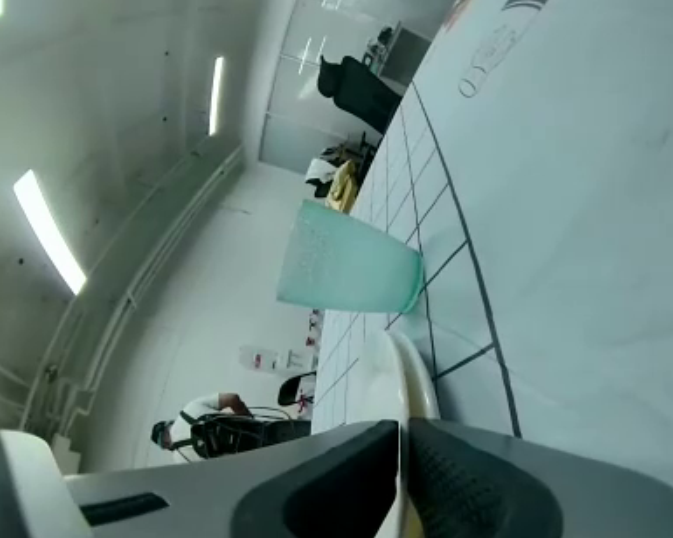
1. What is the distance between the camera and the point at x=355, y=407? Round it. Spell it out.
Twenty-two centimetres.
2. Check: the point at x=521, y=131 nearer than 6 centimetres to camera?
No.
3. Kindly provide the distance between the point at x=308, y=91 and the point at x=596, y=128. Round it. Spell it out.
Five hundred forty-five centimetres.
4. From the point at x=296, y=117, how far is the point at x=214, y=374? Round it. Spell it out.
Four hundred fifty-six centimetres.
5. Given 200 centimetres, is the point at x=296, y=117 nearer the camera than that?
No.
